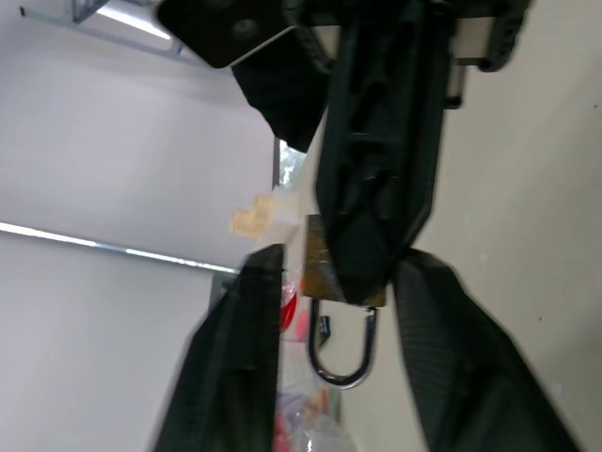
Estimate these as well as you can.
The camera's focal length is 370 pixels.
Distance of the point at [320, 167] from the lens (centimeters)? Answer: 9.7cm
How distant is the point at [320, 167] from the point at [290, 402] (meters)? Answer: 0.338m
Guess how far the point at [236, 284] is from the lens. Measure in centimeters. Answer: 8.1cm
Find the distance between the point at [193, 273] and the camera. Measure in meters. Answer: 0.956m
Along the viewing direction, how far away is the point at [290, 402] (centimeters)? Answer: 37.4cm
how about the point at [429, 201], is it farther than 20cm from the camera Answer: no
